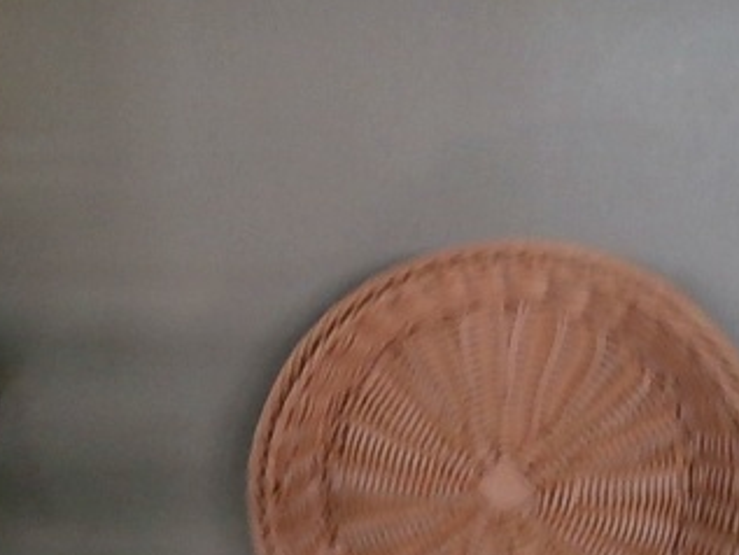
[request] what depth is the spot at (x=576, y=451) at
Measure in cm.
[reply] Approximately 53.1 centimetres
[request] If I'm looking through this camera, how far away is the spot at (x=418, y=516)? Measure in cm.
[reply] Approximately 54.4 centimetres
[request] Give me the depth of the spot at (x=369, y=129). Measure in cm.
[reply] Approximately 53.7 centimetres
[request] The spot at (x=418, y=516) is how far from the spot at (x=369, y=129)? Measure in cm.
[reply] Approximately 23.3 centimetres
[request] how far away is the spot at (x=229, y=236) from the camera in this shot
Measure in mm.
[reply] Approximately 551 millimetres
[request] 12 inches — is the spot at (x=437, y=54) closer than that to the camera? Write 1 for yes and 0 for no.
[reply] 0
